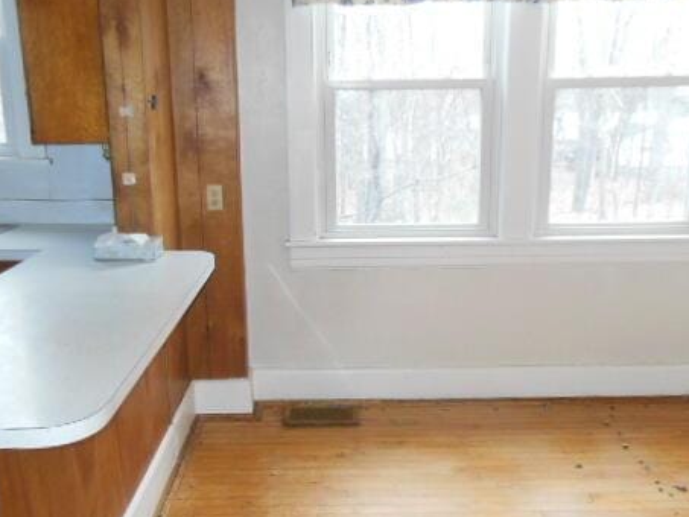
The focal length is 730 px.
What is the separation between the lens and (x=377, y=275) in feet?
11.0

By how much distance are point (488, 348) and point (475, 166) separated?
33.7 inches

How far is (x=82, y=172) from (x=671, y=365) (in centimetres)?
289

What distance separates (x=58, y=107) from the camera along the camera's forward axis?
2.59 metres

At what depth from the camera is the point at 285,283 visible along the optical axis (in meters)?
3.35

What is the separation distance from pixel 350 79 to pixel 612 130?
1.18 m

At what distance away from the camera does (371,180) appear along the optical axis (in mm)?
3326

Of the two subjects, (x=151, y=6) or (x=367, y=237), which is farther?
(x=367, y=237)

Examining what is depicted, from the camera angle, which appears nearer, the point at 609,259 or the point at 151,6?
the point at 151,6

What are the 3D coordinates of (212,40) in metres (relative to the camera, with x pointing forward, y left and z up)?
(3.01, 0.54, 0.89)

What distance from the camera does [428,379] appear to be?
3.47 metres

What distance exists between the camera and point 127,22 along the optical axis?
8.01 ft

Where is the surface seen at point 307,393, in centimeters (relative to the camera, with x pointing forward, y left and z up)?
(347, 17, -64)

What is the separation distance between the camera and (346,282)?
3.36m

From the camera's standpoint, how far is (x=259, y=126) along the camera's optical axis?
319 cm

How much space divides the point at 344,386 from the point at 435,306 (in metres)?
0.58

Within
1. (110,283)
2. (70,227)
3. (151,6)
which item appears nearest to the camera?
(110,283)

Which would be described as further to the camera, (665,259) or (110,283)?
(665,259)

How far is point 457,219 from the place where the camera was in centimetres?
338

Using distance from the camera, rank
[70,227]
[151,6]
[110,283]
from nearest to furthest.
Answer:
1. [110,283]
2. [151,6]
3. [70,227]

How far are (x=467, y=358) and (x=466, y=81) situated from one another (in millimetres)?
1266

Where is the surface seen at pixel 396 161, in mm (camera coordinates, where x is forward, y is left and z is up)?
(3307, -231, 432)

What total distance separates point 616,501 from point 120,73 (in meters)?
2.30
